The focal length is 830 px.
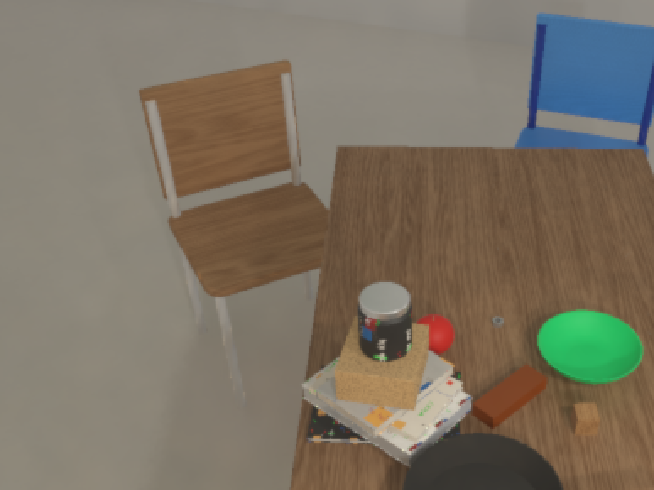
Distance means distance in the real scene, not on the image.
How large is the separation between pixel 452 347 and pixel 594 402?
291 millimetres

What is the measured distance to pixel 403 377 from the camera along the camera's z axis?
4.096ft

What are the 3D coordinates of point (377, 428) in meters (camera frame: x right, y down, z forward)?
(0.076, 0.281, 1.260)

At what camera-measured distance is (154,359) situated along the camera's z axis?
273.3 cm

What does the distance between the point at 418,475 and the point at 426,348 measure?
21.6 centimetres

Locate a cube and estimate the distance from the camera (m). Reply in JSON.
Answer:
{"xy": [585, 419], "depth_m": 1.281}

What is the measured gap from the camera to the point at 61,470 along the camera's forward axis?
2384mm

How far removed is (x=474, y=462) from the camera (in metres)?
1.269

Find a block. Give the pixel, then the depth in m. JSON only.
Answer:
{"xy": [509, 396], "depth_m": 1.350}

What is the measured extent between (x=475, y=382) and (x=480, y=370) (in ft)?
0.103

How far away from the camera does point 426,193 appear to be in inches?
75.57

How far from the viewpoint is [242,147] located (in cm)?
252.9

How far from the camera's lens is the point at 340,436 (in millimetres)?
1330

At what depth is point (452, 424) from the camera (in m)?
1.327

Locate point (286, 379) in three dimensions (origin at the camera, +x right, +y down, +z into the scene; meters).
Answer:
(-0.127, 0.421, 2.615)

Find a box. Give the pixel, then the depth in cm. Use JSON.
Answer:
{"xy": [382, 375], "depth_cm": 125.5}
